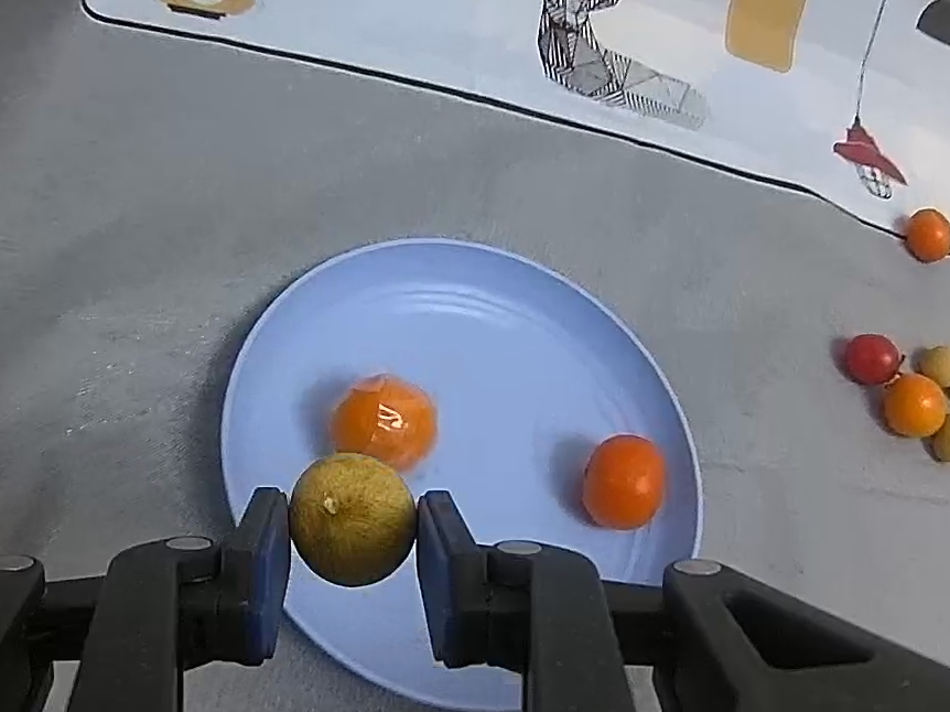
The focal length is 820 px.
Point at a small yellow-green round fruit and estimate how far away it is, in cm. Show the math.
Position in the image: (351, 518)
Endpoints: (352, 453), (352, 586)
Size in the image = 586 - 453 = 133 px
True size ~ 2.3 cm
Distance = focal length * true size / size in the image = 820 * 2.3 / 133 = 14.2 cm
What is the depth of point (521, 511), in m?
0.314
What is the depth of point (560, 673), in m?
0.072
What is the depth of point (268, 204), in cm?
37.2
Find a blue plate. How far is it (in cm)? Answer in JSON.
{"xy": [470, 303], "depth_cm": 35.7}
